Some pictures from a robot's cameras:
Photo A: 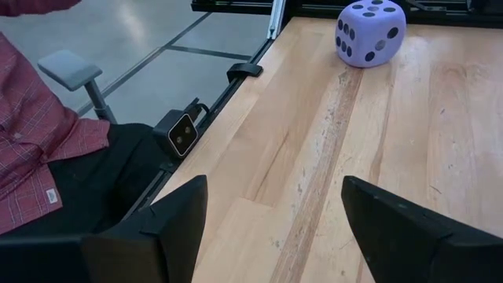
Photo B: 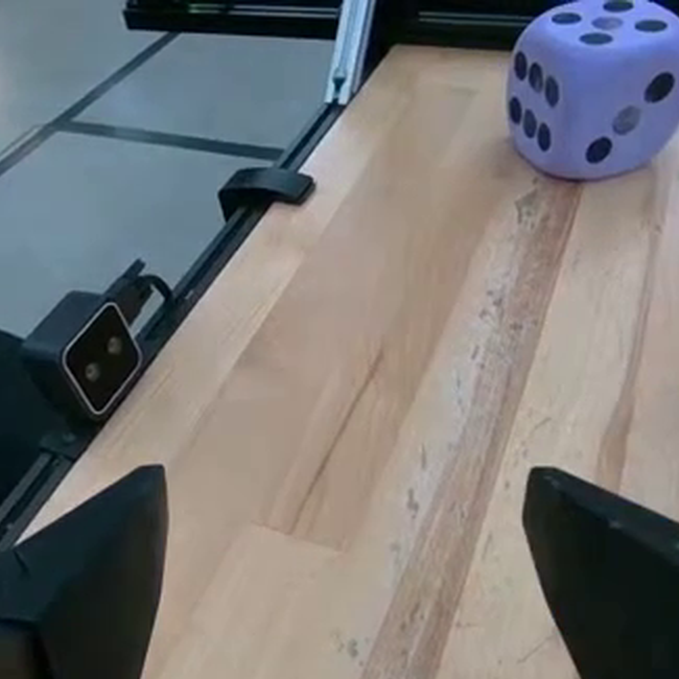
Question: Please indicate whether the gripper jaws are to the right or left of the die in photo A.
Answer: left

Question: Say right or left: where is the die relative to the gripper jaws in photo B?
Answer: right

